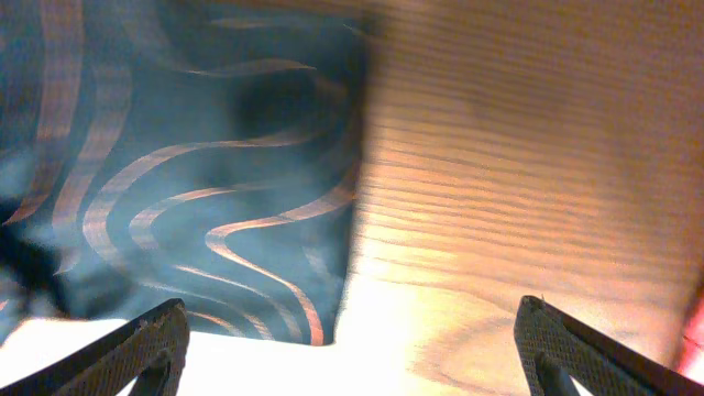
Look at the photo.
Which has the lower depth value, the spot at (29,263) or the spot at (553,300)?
Between the spot at (29,263) and the spot at (553,300), the one that comes first in depth is the spot at (29,263).
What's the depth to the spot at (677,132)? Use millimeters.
The depth at the spot at (677,132) is 170 millimeters.
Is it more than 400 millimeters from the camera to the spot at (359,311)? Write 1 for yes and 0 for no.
0
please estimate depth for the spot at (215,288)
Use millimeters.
The spot at (215,288) has a depth from the camera of 167 millimeters.
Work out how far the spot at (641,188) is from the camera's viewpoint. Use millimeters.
The range from the camera to the spot at (641,188) is 176 millimeters.
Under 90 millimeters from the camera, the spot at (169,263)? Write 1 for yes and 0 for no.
0
